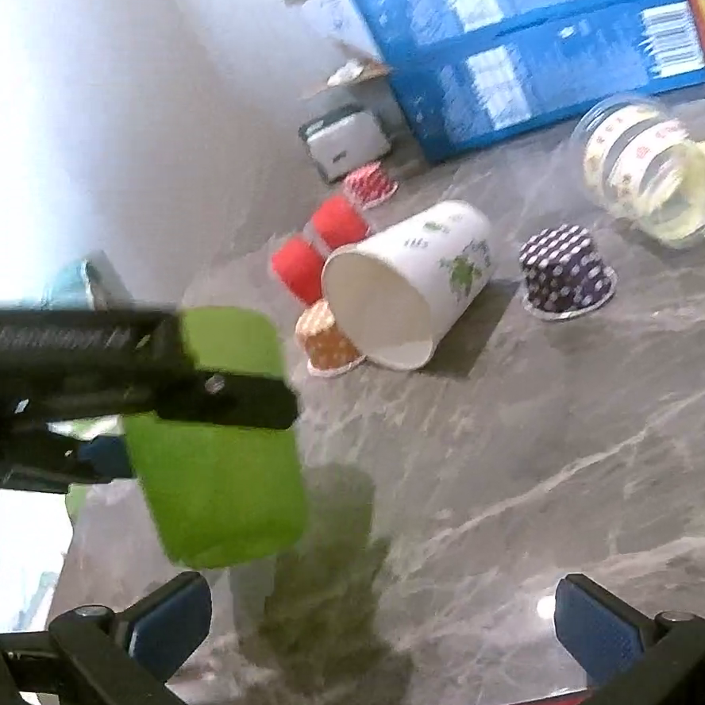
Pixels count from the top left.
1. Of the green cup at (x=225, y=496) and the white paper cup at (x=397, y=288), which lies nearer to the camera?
The closer one is the green cup.
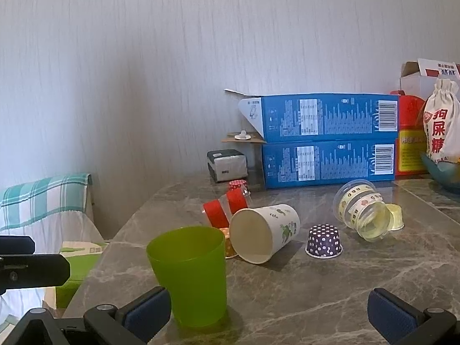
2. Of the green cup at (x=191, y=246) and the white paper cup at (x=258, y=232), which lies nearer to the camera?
The closer one is the green cup.
